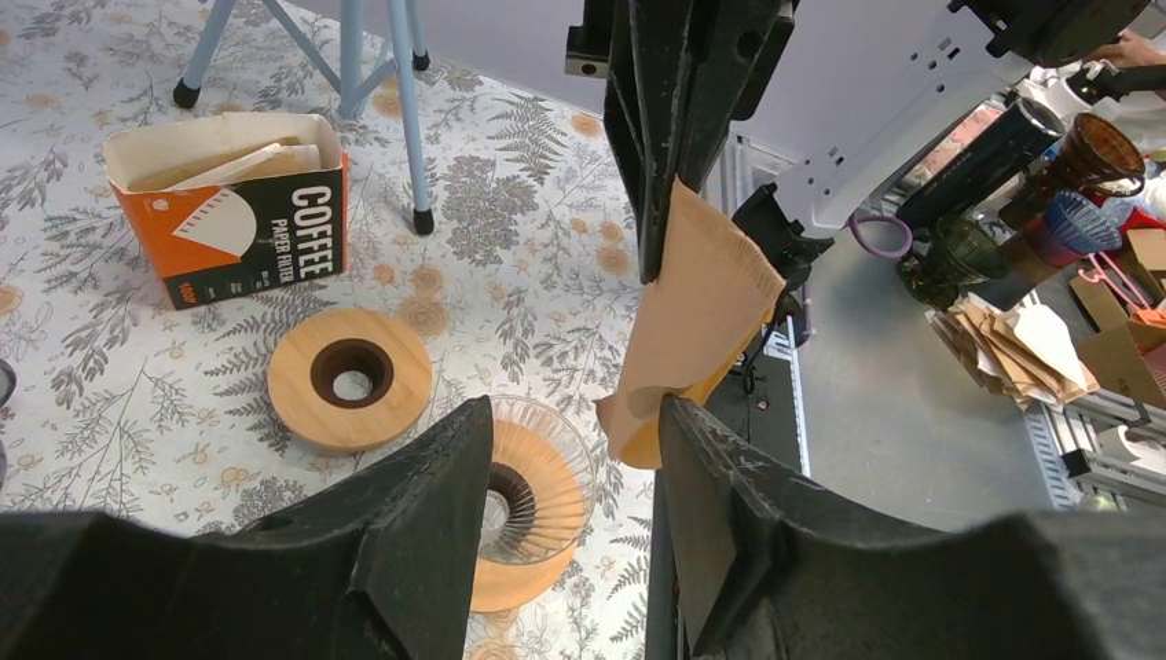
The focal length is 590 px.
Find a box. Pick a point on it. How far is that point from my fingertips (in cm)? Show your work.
Where the fingertips would meet: pixel (577, 410), depth ≈ 14.9 cm
Box: pixel (245, 237), depth ≈ 43.4 cm
Ahead = object depth - fingertip depth = 43.4 - 14.9 = 28.5 cm
Right of the fingertips ≈ -24.9 cm
Down from the fingertips ≈ -9.2 cm
Total distance = √(ahead² + right² + down²) = √(28.5² + (-24.9)² + (-9.2)²) = 38.9 cm
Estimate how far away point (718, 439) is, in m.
0.11
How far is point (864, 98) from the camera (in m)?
0.79
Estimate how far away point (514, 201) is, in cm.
64.5
